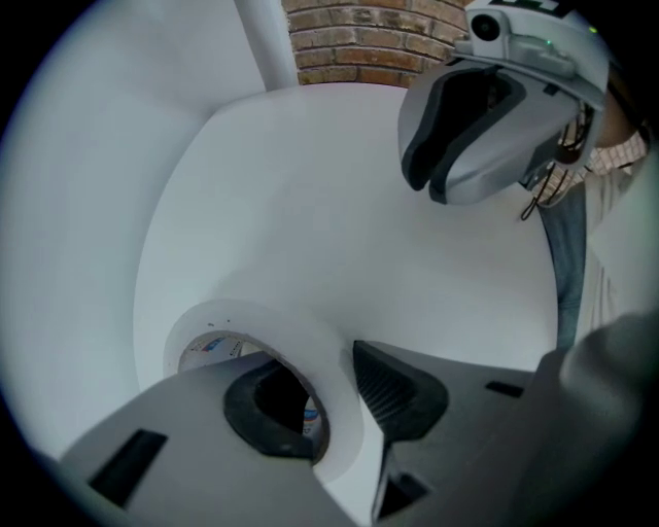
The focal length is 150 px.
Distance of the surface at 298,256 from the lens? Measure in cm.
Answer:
13.2
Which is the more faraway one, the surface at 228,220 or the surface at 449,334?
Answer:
surface at 228,220
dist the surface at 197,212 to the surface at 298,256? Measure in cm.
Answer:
15.1
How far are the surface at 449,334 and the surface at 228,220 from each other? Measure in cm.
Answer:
24.2
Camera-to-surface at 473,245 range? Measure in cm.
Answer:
12.4
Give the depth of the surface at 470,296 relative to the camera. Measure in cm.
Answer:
11.4
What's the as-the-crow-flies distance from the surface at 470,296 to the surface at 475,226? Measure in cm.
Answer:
7.6
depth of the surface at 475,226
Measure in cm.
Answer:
12.8
